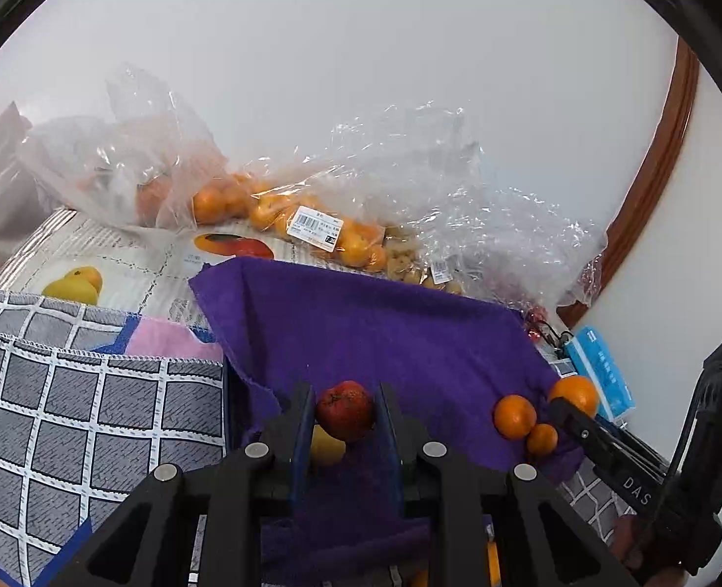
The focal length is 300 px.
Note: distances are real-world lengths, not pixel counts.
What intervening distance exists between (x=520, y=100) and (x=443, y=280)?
0.319 meters

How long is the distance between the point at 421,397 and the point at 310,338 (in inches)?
3.90

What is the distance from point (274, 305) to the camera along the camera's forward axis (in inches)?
8.71

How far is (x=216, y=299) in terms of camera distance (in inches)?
6.99

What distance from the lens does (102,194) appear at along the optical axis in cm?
19.4

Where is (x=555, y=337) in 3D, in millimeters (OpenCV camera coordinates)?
(344, 70, 451)

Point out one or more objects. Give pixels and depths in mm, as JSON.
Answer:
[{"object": "small dark red fruit", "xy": [345, 409], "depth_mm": 105}, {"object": "yellow fruit", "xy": [326, 445], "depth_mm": 146}, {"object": "purple towel", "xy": [398, 338], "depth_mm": 272}]

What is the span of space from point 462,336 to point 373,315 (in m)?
0.111

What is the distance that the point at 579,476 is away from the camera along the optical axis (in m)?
0.221

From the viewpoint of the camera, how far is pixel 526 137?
0.388 metres

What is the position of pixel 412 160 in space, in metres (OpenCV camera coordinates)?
(0.064, -0.162, 0.341)

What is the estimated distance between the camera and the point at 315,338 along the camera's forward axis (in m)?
0.229

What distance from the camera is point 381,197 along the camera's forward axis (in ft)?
1.138

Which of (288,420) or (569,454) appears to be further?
(569,454)

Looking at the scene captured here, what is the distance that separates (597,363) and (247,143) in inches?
22.93

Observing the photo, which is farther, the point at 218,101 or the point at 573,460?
the point at 218,101

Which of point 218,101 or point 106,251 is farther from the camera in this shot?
point 218,101

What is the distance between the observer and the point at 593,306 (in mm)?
584
